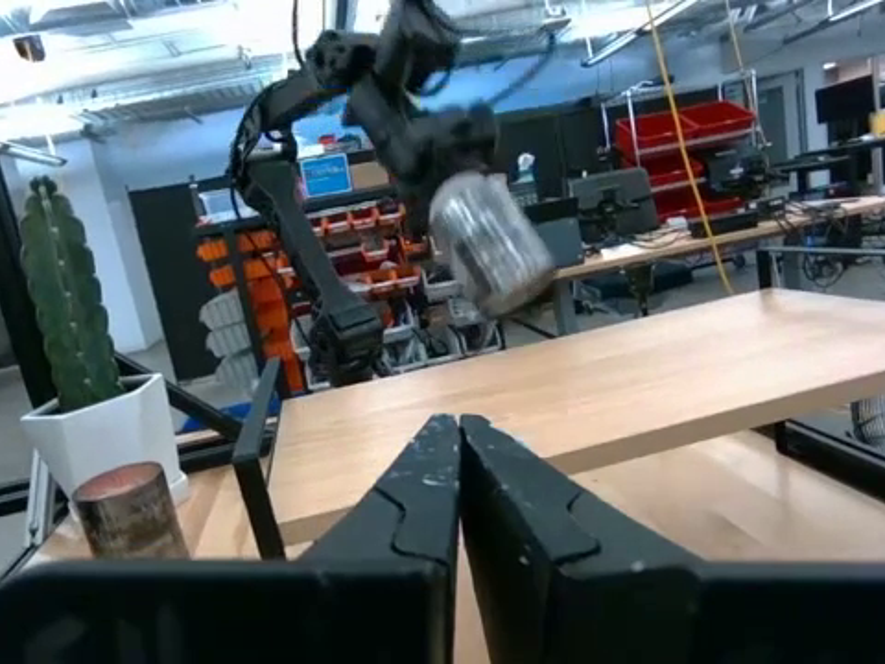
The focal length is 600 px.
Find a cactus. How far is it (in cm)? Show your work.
Pixel: (56, 257)
Opposite edges: (37, 177), (93, 403)
Size in the image = √((93 - 37)² + (403 - 177)²) = 233 px
Real size ≈ 23.7 cm
Distance = focal length · real size / size in the image = 600 · 23.7 / 233 = 61.0 cm
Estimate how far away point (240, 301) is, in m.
2.841
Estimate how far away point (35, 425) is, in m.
0.602
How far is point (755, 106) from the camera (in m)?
4.857
